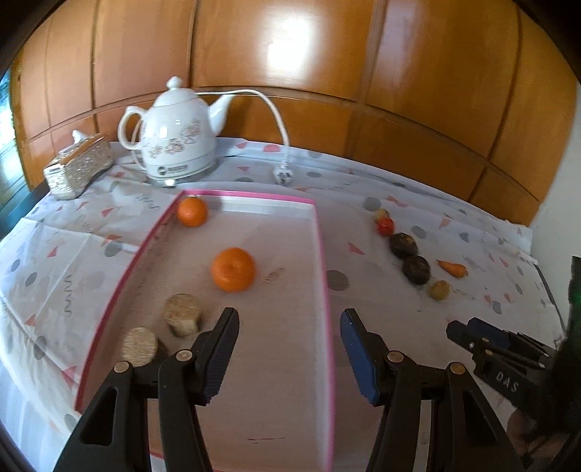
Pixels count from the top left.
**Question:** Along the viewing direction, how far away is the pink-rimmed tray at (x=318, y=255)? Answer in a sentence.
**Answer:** From the lens, the pink-rimmed tray at (x=318, y=255) is about 21.9cm away.

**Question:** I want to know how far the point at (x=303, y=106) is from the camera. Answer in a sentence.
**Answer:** The distance from the camera to the point at (x=303, y=106) comes out to 39.3cm.

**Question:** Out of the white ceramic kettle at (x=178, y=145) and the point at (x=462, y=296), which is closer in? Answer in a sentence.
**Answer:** From the camera's viewpoint, the closer of the white ceramic kettle at (x=178, y=145) and the point at (x=462, y=296) is the point at (x=462, y=296).

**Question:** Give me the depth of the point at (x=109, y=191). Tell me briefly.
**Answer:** The point at (x=109, y=191) appears at a camera distance of 32.0cm.

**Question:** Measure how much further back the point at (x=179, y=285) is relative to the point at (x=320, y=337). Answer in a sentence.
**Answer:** The point at (x=179, y=285) is more remote from the camera than the point at (x=320, y=337) by 2.9cm.

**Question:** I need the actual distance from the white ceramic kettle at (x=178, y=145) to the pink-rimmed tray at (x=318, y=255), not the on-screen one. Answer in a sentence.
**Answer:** Measured in 3D, the distance from the white ceramic kettle at (x=178, y=145) to the pink-rimmed tray at (x=318, y=255) is 28.6cm.

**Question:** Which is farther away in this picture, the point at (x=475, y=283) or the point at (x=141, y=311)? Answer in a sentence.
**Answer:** For the point at (x=475, y=283) versus the point at (x=141, y=311), the deeper object is the point at (x=475, y=283).

